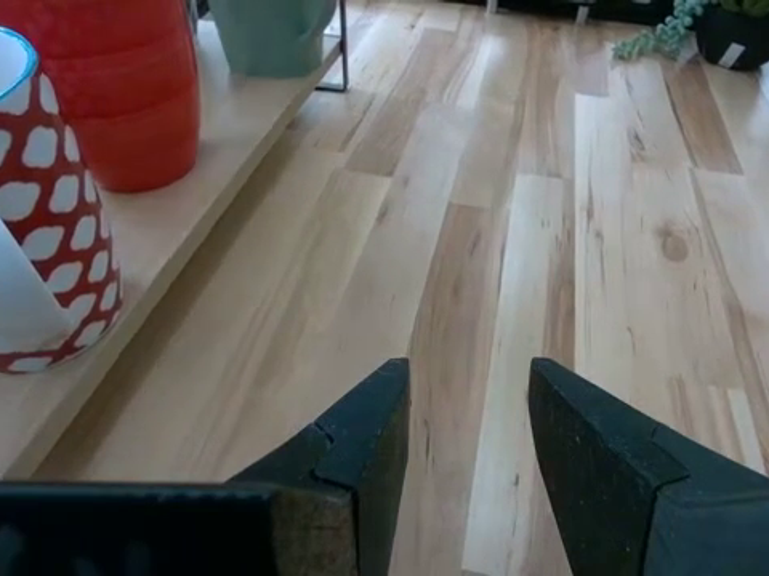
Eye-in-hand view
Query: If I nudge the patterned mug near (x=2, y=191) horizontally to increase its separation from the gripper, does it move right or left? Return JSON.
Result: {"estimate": "left"}
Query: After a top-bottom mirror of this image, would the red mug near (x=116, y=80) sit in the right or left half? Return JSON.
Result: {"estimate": "left"}
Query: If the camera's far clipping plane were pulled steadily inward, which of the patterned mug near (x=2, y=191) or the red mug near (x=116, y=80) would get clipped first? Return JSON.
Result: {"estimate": "the red mug"}
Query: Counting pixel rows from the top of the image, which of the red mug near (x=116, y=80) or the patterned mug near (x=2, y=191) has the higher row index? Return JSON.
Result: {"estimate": "the patterned mug"}
